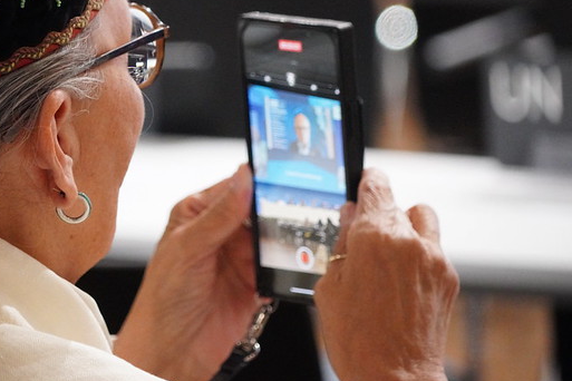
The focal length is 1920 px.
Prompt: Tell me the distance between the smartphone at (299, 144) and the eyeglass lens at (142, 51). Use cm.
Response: 14.5 cm.

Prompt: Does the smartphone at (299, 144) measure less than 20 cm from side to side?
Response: Yes.

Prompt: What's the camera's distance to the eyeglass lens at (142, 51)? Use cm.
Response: 105.4 cm.

